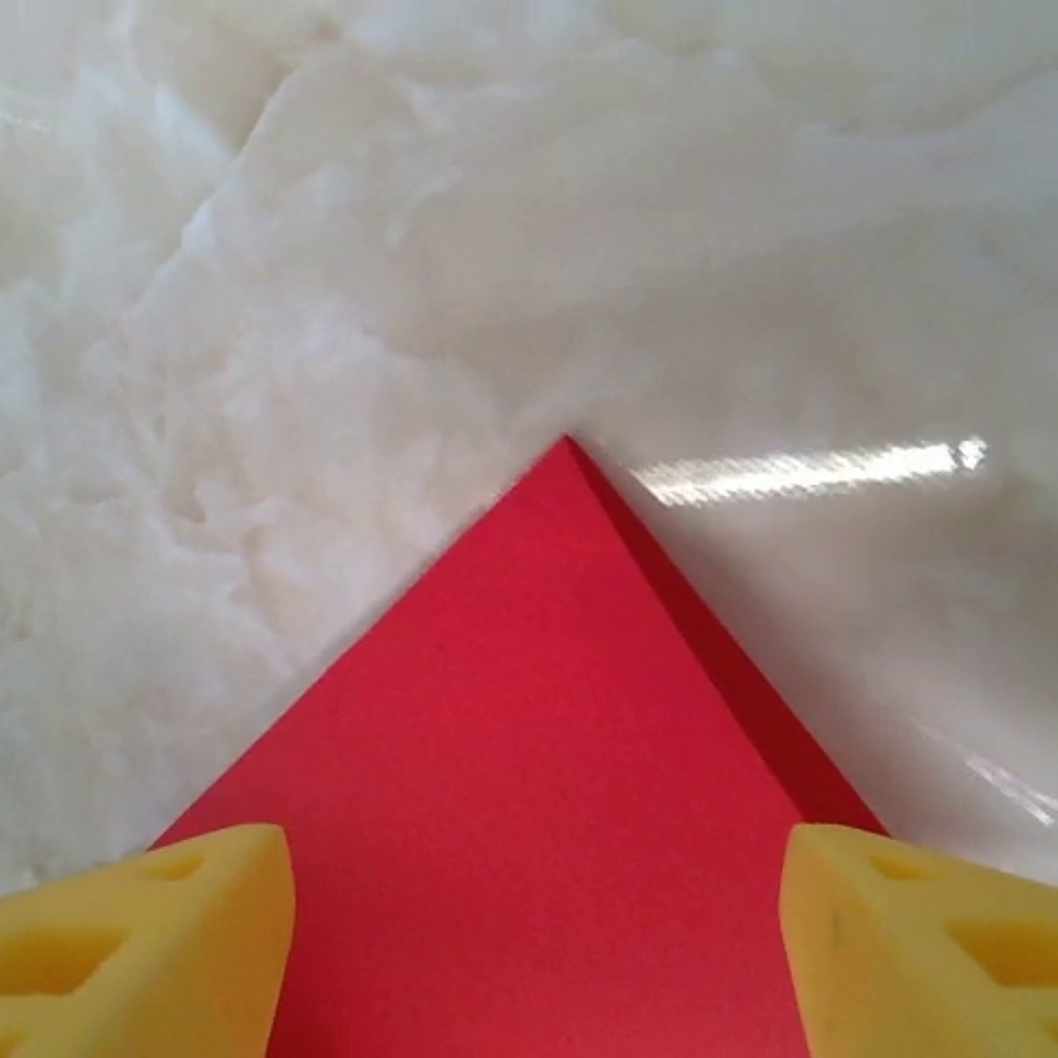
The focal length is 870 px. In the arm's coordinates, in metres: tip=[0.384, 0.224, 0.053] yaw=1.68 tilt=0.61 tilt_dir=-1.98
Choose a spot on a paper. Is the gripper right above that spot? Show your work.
Paper: pixel (534, 770)
Spot straight below the gripper: (682, 736)
Error right in the image ≈ -0.026 m
Error up in the image ≈ -0.011 m
Image right, in the arm's axes = (cos(yaw), sin(yaw)) = (cos(1.68), sin(1.68)) = (-0.109, 0.994)
Image up, in the arm's axes = (-sin(yaw), cos(yaw)) = (-0.994, -0.109)
Move = error right · image right + error up · image up = -0.026 · (-0.109, 0.994) + (-0.011) · (-0.994, -0.109) = (0.014, -0.025) m
New position = tip + move = (0.384, 0.224) + (0.014, -0.025) = (0.398, 0.199) m
Distance to move = √(0.014² + (-0.025)²) = 0.029 m
Lined up (within 0.02 m)? 0.029 ≥ 0.02, so no
